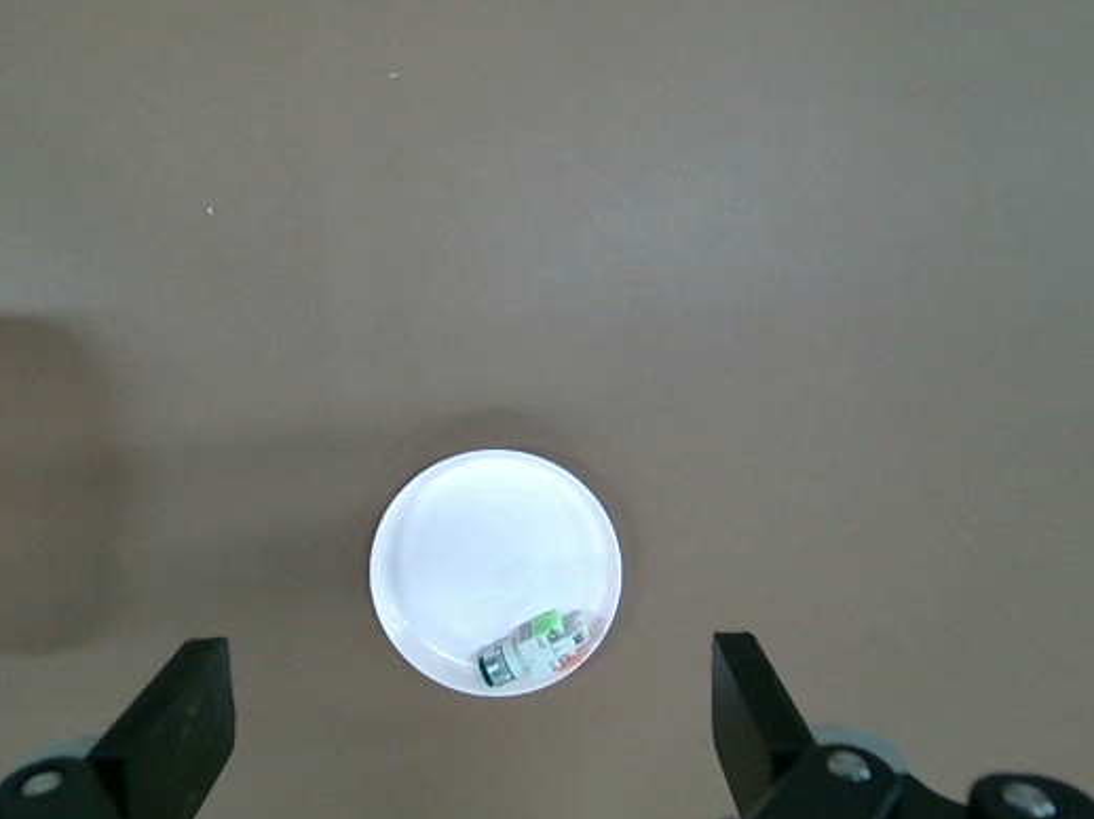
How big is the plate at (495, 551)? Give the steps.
Physical size ≈ 18.4 cm
Opposite edges: (370, 573), (619, 573)
Size in the image = 619 − 370 = 249 px
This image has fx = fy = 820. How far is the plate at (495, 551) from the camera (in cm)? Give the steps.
Distance from the camera = focal length × physical size / size in the image = 820 × 18.4 / 249 = 60.6 cm
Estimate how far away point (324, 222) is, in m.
0.60
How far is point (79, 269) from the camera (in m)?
0.60
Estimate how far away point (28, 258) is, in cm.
60.3
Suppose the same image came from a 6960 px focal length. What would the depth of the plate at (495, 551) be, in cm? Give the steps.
Distance from the camera = focal length × physical size / size in the image = 6960 × 18.4 / 249 = 514.3 cm
